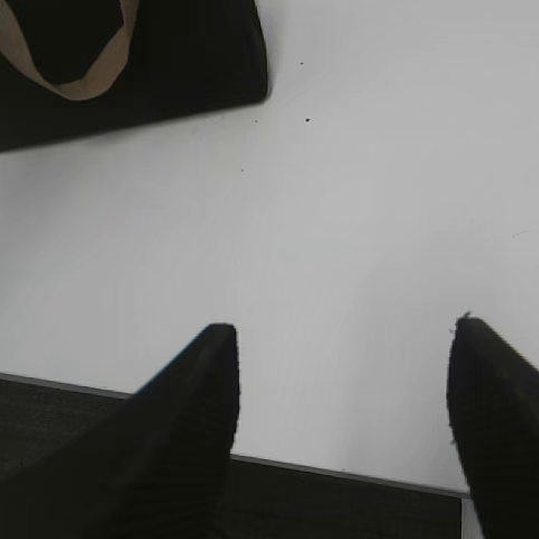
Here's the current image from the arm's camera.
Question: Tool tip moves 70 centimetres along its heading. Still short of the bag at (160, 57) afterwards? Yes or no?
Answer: No

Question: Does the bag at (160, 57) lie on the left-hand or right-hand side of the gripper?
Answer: For the bag at (160, 57), it's left.

